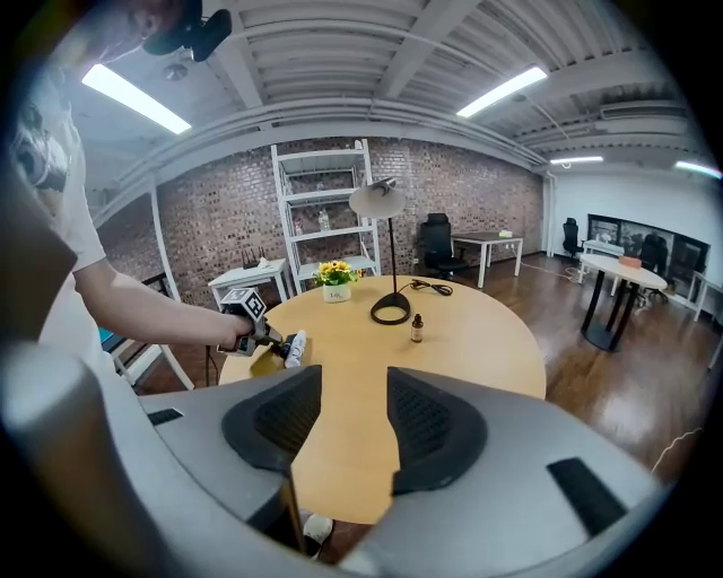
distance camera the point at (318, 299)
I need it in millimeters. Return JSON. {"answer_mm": 816}
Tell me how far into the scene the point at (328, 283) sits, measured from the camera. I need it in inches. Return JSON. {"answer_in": 29}
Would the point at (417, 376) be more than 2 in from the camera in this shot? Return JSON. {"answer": true}
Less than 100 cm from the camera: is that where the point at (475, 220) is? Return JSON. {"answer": false}
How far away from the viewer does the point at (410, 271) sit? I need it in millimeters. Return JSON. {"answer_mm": 2826}
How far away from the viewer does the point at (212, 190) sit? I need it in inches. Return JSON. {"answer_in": 73}
